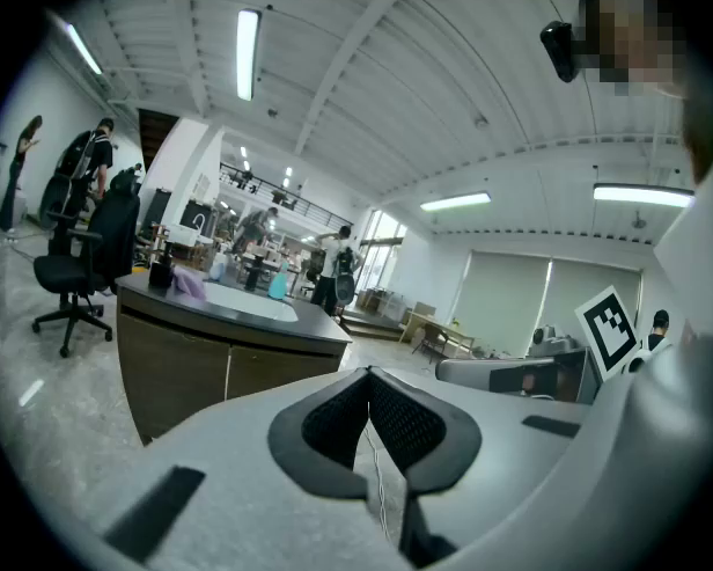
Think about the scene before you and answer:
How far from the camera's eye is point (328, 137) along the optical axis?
2191 millimetres

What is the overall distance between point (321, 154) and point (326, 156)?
116 mm

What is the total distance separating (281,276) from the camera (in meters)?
0.859

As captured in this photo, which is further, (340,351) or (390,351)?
(390,351)

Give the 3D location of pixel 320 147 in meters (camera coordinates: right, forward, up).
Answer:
(-0.641, 2.503, 2.356)

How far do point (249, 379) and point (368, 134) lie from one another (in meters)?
2.728

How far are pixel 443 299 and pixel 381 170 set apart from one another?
3.060 metres

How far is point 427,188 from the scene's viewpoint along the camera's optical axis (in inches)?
101.42

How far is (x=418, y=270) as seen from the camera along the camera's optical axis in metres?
4.612

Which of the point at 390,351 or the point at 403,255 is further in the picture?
the point at 403,255

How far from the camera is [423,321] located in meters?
3.770

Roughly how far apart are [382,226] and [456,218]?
258.1 centimetres

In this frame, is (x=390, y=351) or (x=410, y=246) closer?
(x=390, y=351)

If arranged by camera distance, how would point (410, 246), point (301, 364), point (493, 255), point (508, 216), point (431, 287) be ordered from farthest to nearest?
point (410, 246), point (431, 287), point (493, 255), point (508, 216), point (301, 364)

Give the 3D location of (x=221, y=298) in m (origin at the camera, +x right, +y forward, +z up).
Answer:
(-0.604, 0.678, -0.060)

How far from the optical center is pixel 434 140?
1633mm

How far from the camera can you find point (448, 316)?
3627mm

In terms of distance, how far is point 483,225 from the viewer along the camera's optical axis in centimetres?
299.8

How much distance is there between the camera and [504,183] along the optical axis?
1718 mm

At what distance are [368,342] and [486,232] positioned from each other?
3.418 metres

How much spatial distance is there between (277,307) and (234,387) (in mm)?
416

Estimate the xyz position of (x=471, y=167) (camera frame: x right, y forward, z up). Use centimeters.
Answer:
(145.9, 171.6, 150.6)

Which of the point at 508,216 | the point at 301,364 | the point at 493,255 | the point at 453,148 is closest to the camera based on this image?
the point at 301,364
